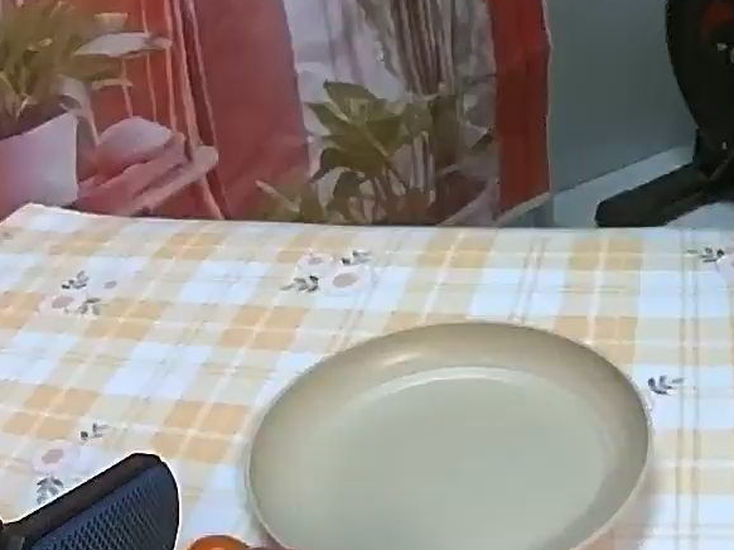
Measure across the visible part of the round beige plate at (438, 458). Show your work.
Actual span ≈ 19.6 cm
Edge pixels: (246, 471), (648, 445)
Apparent span = √((648 - 246)² + (471 - 445)²) = 403 px
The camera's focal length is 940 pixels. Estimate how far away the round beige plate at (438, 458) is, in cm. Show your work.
Depth = focal length × actual span / apparent span = 940 × 19.6 / 403 = 45.7 cm
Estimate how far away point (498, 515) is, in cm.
43.2
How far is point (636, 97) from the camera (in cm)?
181.9
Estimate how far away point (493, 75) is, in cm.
121.6
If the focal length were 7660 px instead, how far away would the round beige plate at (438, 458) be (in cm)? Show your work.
Depth = focal length × actual span / apparent span = 7660 × 19.6 / 403 = 372.5 cm
